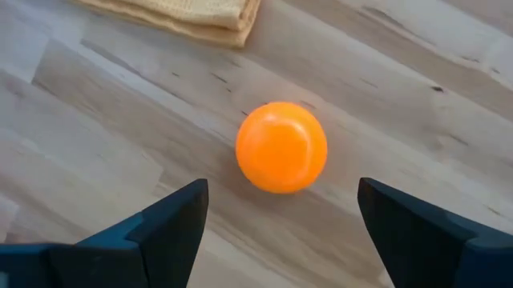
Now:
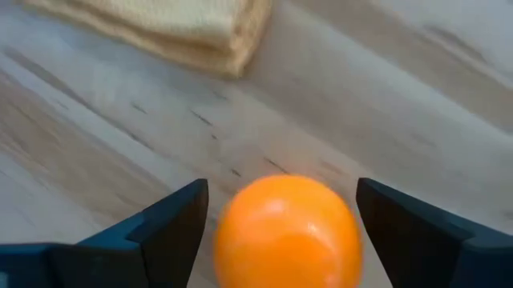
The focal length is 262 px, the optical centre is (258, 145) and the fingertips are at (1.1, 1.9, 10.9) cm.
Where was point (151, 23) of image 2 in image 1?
[185, 15]
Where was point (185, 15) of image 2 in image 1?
[206, 8]
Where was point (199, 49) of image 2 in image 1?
[216, 30]
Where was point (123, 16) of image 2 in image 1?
[166, 11]
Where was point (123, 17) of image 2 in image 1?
[166, 12]
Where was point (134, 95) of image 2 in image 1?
[172, 66]
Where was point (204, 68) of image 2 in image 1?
[220, 42]
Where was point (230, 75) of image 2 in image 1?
[237, 46]
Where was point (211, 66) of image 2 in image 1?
[224, 41]
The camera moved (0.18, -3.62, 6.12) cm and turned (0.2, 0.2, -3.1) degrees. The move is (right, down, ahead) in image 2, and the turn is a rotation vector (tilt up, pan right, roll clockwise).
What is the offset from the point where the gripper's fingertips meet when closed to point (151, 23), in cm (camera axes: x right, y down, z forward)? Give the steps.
Same point in image 1: (185, 15)
Lens distortion: small
Corrected for the turn = (185, 15) rotated by (-0.2, -0.2, 3.1) degrees = (191, 12)
Disparity in x = 191 - 151 = 40 px
Pixels from centre = 191 - 258 = -67 px
Depth = (focal length * move right - pixels from centre * move ahead) / disparity = (262 * 0.18 - (-67) * 6.12) / 40 = (47.16 - (-410.04)) / 40 = 457.2 / 40 = 11.4 cm
Right of the camera = (x - centre x) * depth / focal length = (151 - 258) * 11.4 / 262 = -4.7 cm
Down from the camera = (y - centre y) * depth / focal length = (23 - 145) * 11.4 / 262 = -5.3 cm
From the fingertips = (right, down, depth) - fingertips = (-4.7, -5.3, 11.4) - (1.1, 1.9, 10.9) = (-5.8, -7.2, 0.5) cm
Would closing now pinch that exact spot? no
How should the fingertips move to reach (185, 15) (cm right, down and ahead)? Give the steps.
Same point in image 1: (206, 8)
Lens distortion: small
Corrected for the turn = (206, 8) rotated by (-0.2, -0.2, 3.1) degrees = (213, 6)
Disparity in x = 213 - 185 = 28 px
Pixels from centre = 213 - 258 = -45 px
Depth = (focal length * move right - pixels from centre * move ahead) / disparity = (262 * 0.18 - (-45) * 6.12) / 28 = (47.16 - (-275.4)) / 28 = 322.56 / 28 = 11.5 cm
Right of the camera = (x - centre x) * depth / focal length = (185 - 258) * 11.5 / 262 = -3.2 cm
Down from the camera = (y - centre y) * depth / focal length = (15 - 145) * 11.5 / 262 = -5.7 cm
From the fingertips = (right, down, depth) - fingertips = (-3.2, -5.7, 11.5) - (1.1, 1.9, 10.9) = (-4.3, -7.6, 0.6) cm
Would closing now pinch that exact spot? no
